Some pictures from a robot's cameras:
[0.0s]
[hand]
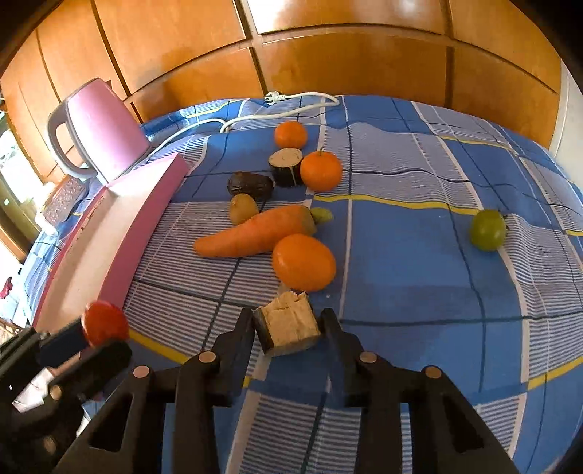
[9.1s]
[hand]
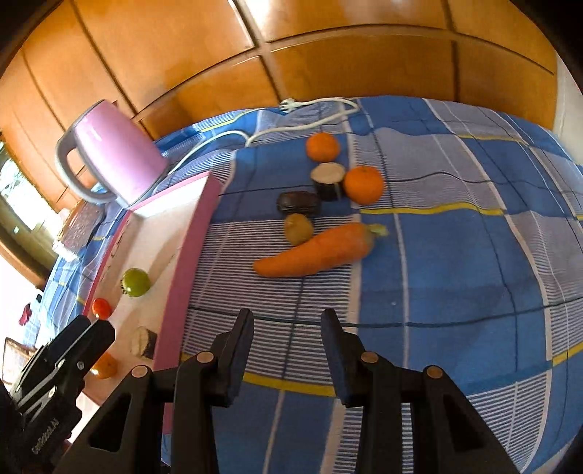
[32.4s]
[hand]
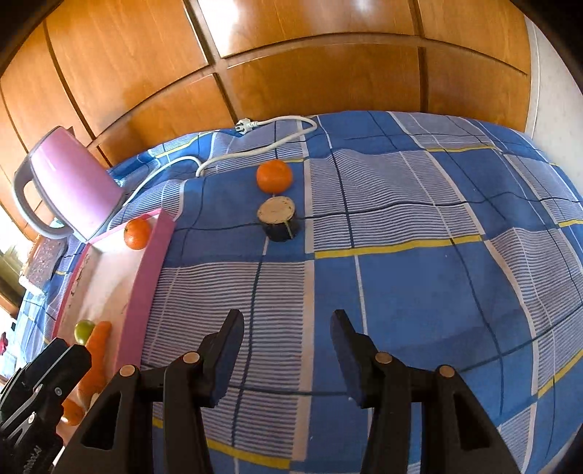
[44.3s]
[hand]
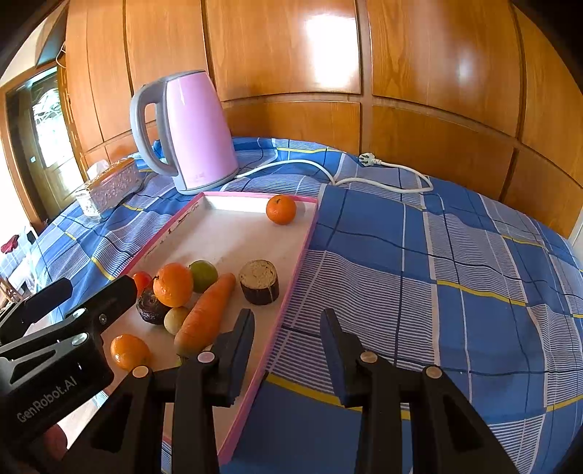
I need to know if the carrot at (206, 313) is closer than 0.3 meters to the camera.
yes
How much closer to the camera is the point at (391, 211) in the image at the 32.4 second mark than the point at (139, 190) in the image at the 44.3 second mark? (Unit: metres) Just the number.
0.29
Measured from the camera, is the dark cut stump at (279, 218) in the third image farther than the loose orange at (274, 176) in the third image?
no
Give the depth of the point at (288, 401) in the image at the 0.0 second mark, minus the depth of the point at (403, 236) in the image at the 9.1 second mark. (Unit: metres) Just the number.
-0.07
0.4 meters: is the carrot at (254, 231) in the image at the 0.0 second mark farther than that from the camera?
no
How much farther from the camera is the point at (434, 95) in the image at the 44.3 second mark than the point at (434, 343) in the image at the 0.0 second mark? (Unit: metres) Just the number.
0.19
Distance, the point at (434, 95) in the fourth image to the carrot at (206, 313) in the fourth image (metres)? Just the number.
0.53
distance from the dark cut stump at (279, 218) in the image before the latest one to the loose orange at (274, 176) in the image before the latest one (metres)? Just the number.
0.07
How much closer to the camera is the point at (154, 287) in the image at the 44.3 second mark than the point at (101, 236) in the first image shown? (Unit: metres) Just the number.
0.07
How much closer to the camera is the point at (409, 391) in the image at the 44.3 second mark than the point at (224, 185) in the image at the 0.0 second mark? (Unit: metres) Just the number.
0.17
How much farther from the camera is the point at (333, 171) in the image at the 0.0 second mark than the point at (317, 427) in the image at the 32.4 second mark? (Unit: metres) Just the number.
0.08
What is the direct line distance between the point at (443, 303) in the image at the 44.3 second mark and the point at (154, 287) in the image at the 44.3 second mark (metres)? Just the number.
0.28
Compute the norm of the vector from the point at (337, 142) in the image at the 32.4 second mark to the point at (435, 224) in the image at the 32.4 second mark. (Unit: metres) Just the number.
0.18
